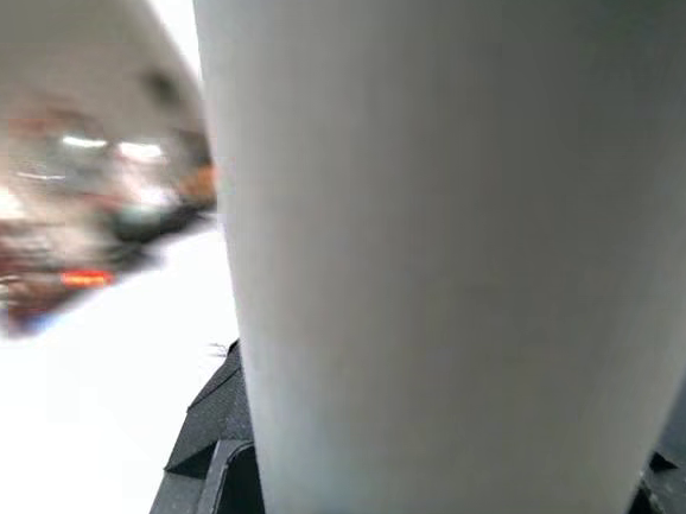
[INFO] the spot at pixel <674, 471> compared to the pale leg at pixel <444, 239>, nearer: pale leg at pixel <444, 239>
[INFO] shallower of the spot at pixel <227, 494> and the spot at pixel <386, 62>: spot at pixel <386, 62>
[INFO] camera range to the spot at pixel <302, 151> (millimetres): 43
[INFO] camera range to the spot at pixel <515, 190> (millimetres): 39
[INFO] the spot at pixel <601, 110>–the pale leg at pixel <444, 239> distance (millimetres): 16
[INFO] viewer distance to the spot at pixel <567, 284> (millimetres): 42
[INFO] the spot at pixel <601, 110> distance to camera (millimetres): 37
